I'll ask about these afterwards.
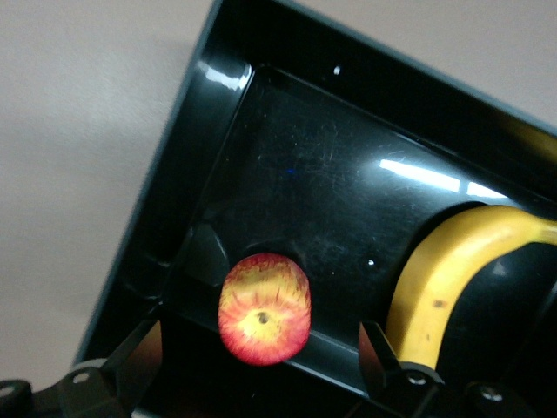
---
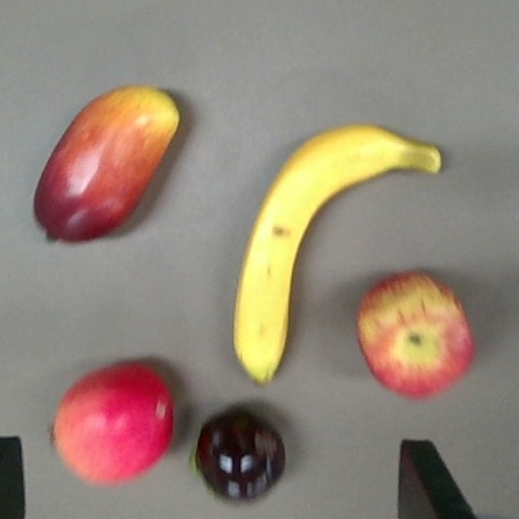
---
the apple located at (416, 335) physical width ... 6.3 cm
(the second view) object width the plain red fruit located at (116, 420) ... 8.2 cm
